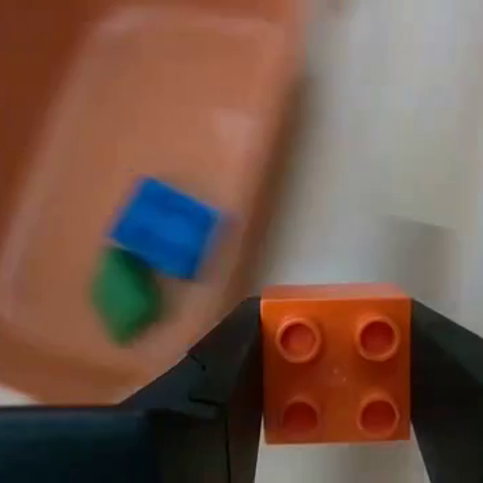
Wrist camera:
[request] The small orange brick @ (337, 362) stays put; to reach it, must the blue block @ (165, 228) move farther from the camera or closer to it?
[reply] closer
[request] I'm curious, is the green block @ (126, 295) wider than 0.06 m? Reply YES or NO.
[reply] NO
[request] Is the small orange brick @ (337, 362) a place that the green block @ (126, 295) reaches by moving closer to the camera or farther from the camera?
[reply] closer
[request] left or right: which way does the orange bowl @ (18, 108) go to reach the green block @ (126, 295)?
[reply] right
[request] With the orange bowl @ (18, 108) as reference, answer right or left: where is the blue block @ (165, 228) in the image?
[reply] right
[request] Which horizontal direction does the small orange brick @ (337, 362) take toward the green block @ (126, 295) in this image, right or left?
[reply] left
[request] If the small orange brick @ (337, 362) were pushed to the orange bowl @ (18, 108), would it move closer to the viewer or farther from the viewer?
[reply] farther
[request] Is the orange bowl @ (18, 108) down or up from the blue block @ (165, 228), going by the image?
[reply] up
